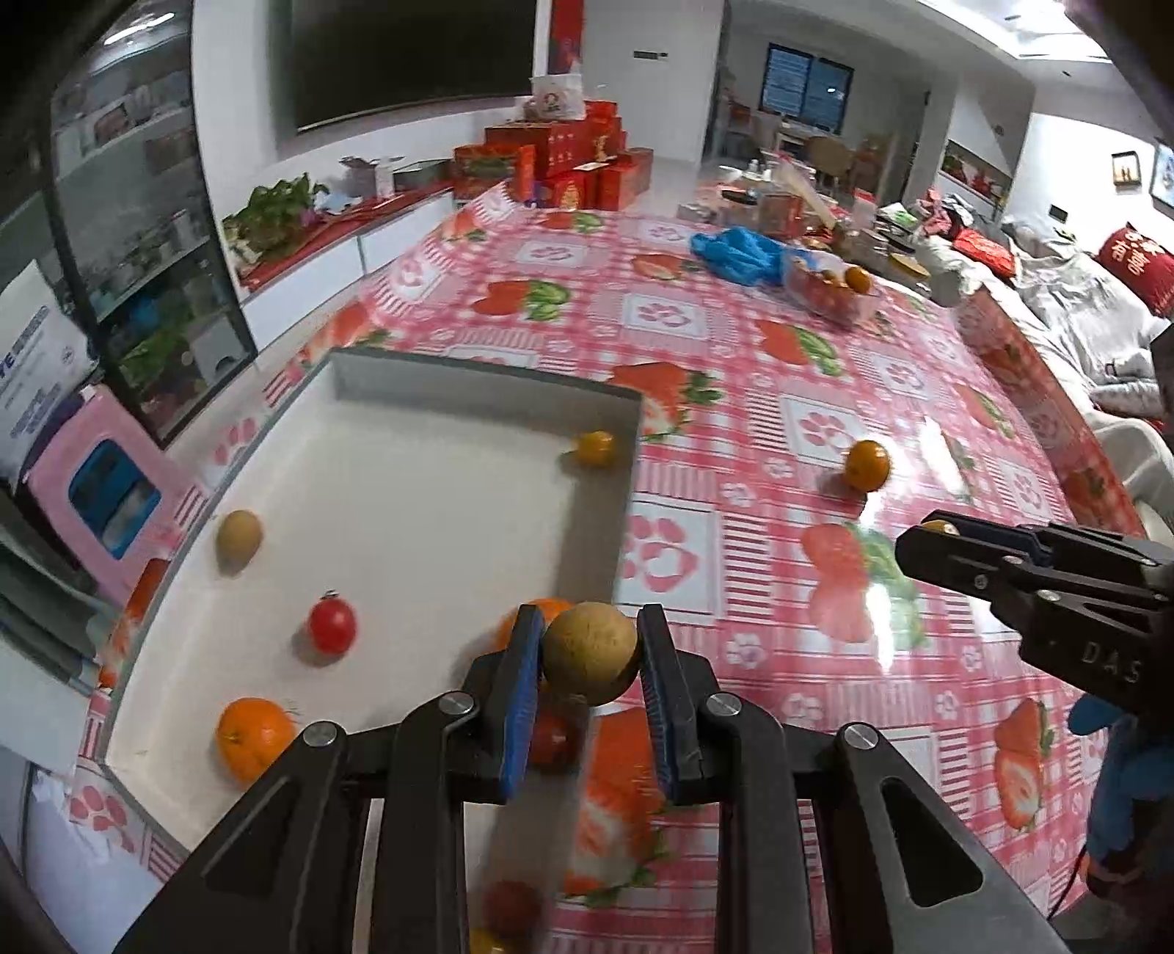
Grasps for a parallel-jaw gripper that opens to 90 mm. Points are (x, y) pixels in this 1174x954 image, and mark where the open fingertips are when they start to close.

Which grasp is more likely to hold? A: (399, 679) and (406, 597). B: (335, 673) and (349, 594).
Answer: B

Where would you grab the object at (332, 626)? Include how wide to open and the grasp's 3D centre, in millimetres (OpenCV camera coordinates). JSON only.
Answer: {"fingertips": [[315, 663], [363, 603]], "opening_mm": 37, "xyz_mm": [-112, 59, 173]}

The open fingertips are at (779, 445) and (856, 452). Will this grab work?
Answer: No

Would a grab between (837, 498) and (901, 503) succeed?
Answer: No

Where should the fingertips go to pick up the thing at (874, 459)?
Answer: [[830, 451], [892, 503]]

